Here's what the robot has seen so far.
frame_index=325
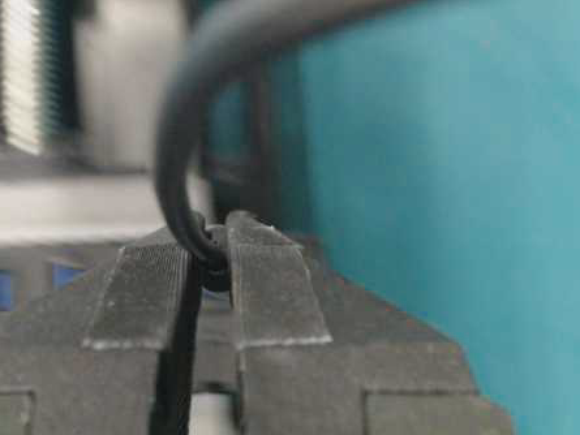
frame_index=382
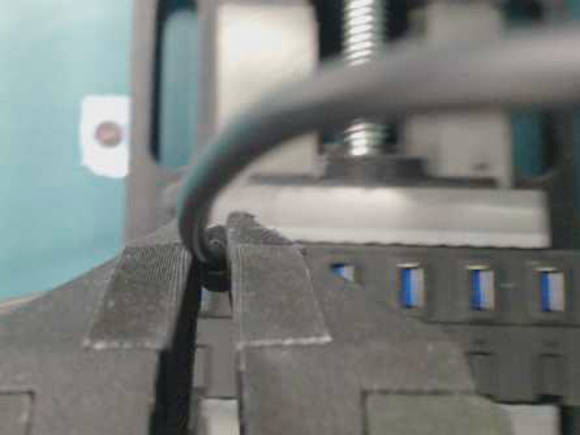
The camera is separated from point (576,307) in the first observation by 0.32 m.
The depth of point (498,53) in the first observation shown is 0.33 m.
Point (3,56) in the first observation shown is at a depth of 0.28 m.
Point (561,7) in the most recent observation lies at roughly 0.32 m from the camera.
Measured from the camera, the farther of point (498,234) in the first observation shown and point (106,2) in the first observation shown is point (498,234) in the first observation shown.
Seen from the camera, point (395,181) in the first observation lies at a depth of 0.32 m.
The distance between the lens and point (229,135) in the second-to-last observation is 0.31 m.
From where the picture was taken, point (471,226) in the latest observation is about 0.25 m away.
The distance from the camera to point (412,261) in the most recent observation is 0.25 m.
